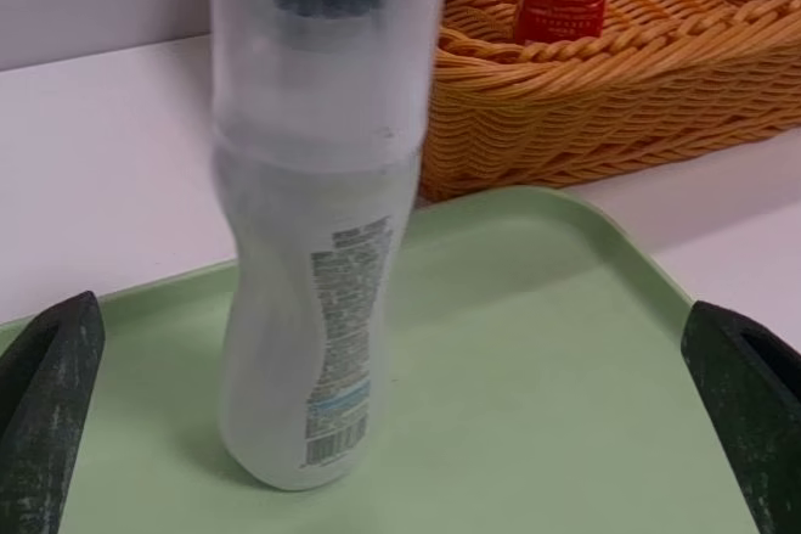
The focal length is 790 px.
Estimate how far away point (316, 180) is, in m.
0.141
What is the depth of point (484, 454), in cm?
23.6
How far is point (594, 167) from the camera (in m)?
0.321
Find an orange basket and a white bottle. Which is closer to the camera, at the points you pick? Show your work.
Orange basket: pixel (720, 49), depth ~ 24.0 cm
White bottle: pixel (311, 303), depth ~ 16.5 cm
Depths: 16.5 < 24.0
Answer: white bottle
